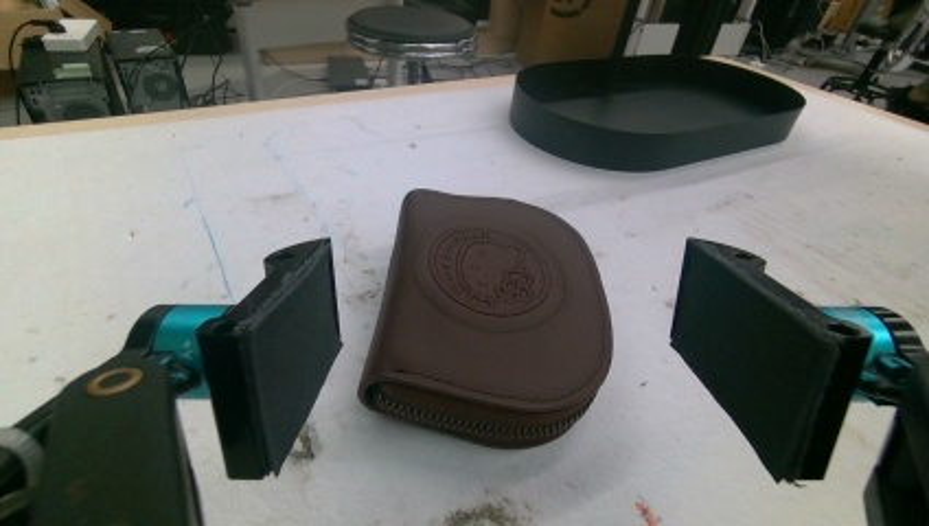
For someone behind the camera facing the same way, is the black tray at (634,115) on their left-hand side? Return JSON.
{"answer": "no"}
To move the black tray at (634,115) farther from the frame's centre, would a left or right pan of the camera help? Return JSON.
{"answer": "left"}
